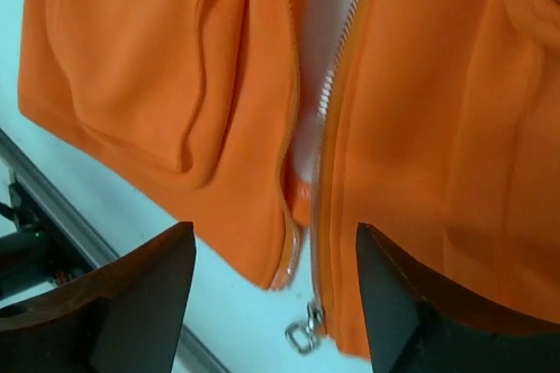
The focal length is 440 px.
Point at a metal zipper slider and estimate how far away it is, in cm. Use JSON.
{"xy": [301, 334], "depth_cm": 24.3}
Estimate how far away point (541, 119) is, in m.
0.130
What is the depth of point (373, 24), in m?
0.156
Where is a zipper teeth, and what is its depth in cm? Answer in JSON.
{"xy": [327, 89], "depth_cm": 17.4}
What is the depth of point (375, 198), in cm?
17.7
